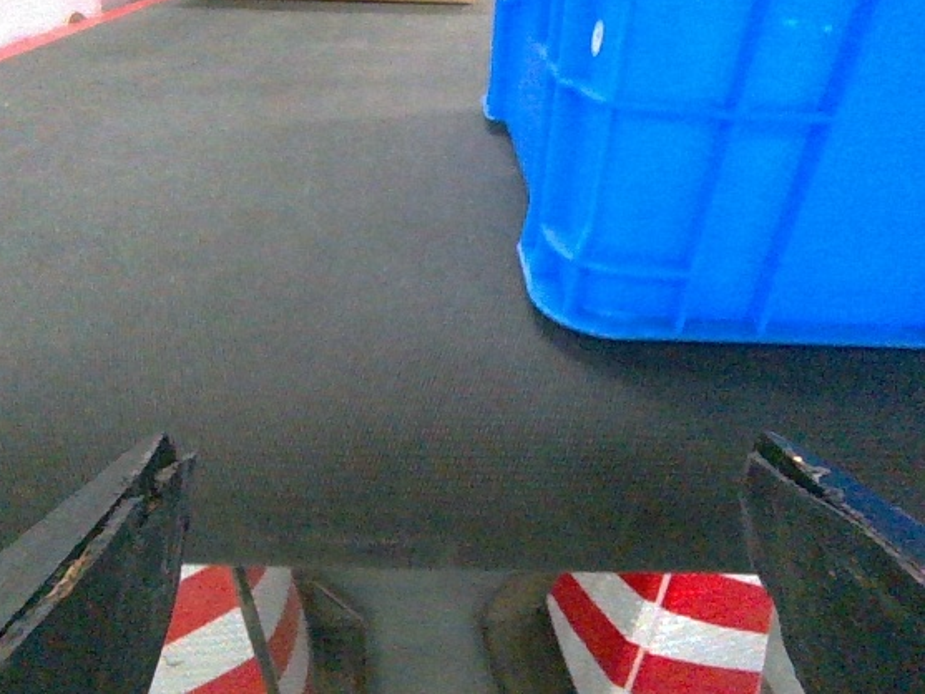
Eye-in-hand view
The forward offset of the box at [726, 146] from the gripper's fingertips along the gripper's axis is 13.2 centimetres.
Relative to the end effector, the box at [726, 146] falls on the right.
In the wrist view, the vertical jog that puts the tool tip in line with the box at [726, 146] is 0.8 centimetres up.
